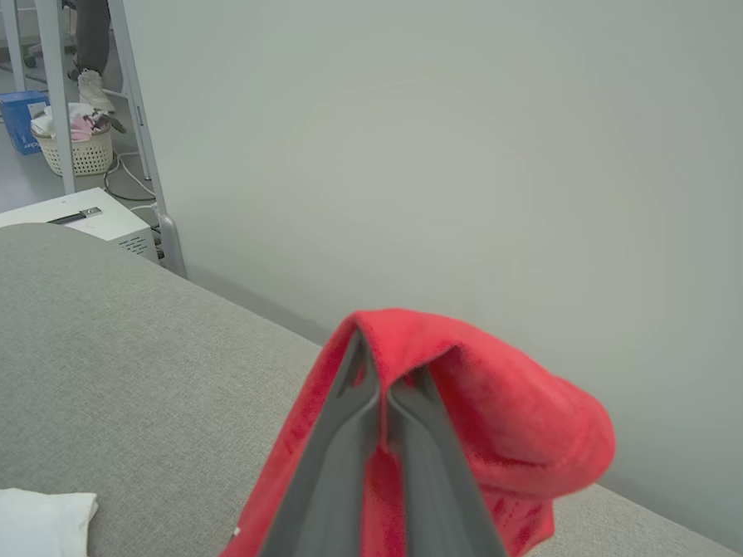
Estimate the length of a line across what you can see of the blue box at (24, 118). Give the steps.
Actual size ≈ 22.0 cm
Edges: (21, 91), (29, 154)
Size in pixels = sqrt((29 - 21)^2 + (154 - 91)^2) = 64 px
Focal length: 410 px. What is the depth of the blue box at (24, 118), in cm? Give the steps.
Depth = focal length * actual size / size in pixels = 410 * 22.0 / 64 = 140.9 cm
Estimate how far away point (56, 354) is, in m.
0.397
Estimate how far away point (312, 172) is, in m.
0.566
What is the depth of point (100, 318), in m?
0.443
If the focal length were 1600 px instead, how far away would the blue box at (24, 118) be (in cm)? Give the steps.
Depth = focal length * actual size / size in pixels = 1600 * 22.0 / 64 = 550.0 cm
